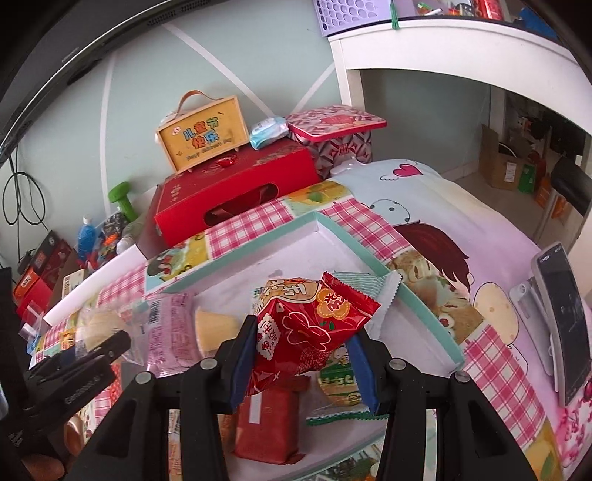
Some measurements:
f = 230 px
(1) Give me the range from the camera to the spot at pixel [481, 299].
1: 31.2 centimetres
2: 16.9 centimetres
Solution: 2
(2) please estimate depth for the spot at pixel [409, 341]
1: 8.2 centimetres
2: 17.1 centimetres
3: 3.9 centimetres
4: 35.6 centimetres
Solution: 2
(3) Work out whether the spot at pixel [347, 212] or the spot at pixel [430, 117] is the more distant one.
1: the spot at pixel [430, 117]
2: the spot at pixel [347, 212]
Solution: 1
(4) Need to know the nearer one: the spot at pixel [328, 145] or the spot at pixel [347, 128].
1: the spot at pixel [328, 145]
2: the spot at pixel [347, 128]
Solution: 2
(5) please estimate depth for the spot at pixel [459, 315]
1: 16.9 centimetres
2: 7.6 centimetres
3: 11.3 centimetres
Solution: 1
